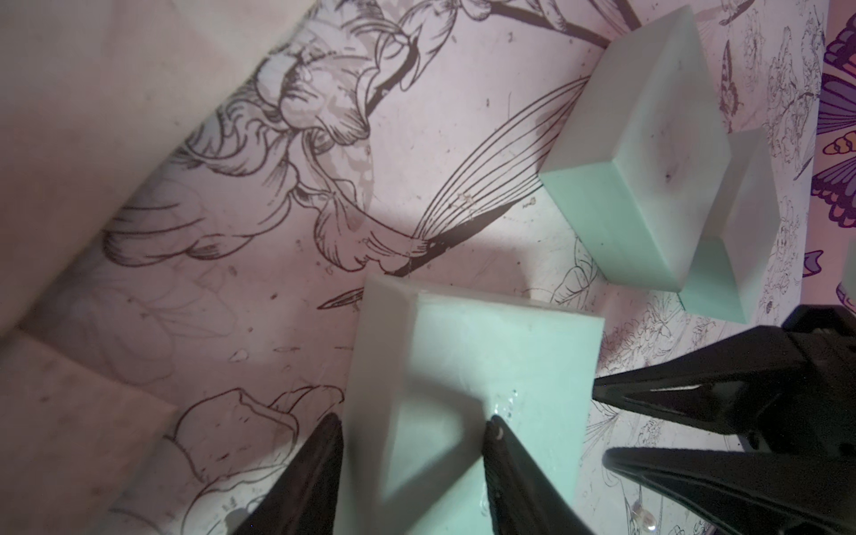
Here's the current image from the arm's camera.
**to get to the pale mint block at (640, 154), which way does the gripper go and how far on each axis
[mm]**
Right 95 mm, up 69 mm, forward 68 mm.

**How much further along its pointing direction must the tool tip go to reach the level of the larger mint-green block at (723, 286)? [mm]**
Roughly 112 mm.

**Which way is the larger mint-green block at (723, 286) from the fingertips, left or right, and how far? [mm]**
Right 211 mm.

